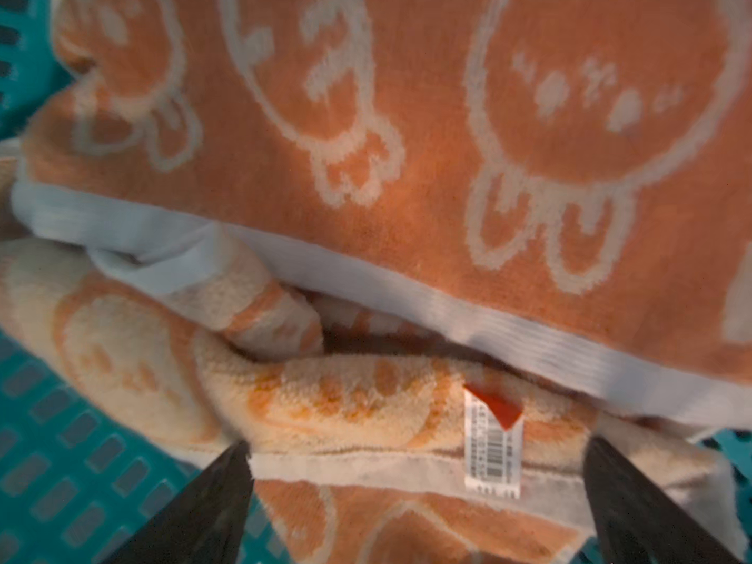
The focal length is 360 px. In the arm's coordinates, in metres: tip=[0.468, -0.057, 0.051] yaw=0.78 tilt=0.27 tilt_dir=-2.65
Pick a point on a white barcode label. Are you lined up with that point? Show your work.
White barcode label: at (493, 449)
Going straight down, the gripper lands at: (408, 455)
Gap right in the picture: about 0.022 m
Gap up in the picture: about 0.005 m
Picture right, in the arm's axes = (cos(yaw), sin(yaw)) = (cos(0.78), sin(0.78)) = (0.711, 0.703)
Picture up, in the arm's axes = (-sin(yaw), cos(yaw)) = (-0.703, 0.711)
Move = gap right * picture right + gap up * picture up = 0.022 * (0.711, 0.703) + 0.005 * (-0.703, 0.711) = (0.012, 0.019) m
Target = tip + move = (0.468, -0.057) + (0.012, 0.019) = (0.480, -0.038) m
Length of the move = sqrt(0.012^2 + 0.019^2) = 0.022 m
Lined up (within 0.02 m)? 0.022 >= 0.02, so no
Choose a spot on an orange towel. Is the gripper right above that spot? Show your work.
Orange towel: at (448, 187)
Going straight down, the gripper lands at: (408, 455)
Gap right in the picture: about 0.007 m
Gap up in the picture: about 0.067 m
Picture right, in the arm's axes = (cos(yaw), sin(yaw)) = (cos(0.78), sin(0.78)) = (0.711, 0.703)
Picture up, in the arm's axes = (-sin(yaw), cos(yaw)) = (-0.703, 0.711)
Move = gap right * picture right + gap up * picture up = 0.007 * (0.711, 0.703) + 0.067 * (-0.703, 0.711) = (-0.042, 0.053) m
Target = tip + move = (0.468, -0.057) + (-0.042, 0.053) = (0.426, -0.004) m
Length of the move = sqrt((-0.042)^2 + 0.053^2) = 0.068 m
Lined up (within 0.02 m)? 0.068 >= 0.02, so no
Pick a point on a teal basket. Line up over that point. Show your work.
Teal basket: at (11, 461)
Going straight down, the gripper lands at: (408, 455)
Gap right in the picture: about -0.105 m
Gap up in the picture: about -0.003 m
Picture right, in the arm's axes = (cos(yaw), sin(yaw)) = (cos(0.78), sin(0.78)) = (0.711, 0.703)
Picture up, in the arm's axes = (-sin(yaw), cos(yaw)) = (-0.703, 0.711)
Move = gap right * picture right + gap up * picture up = -0.105 * (0.711, 0.703) + (-0.003) * (-0.703, 0.711) = (-0.073, -0.076) m
Target = tip + move = (0.468, -0.057) + (-0.073, -0.076) = (0.395, -0.133) m
Length of the move = sqrt((-0.073)^2 + (-0.076)^2) = 0.105 m
Lined up before moving (within 0.02 m)? 0.105 >= 0.02, so no
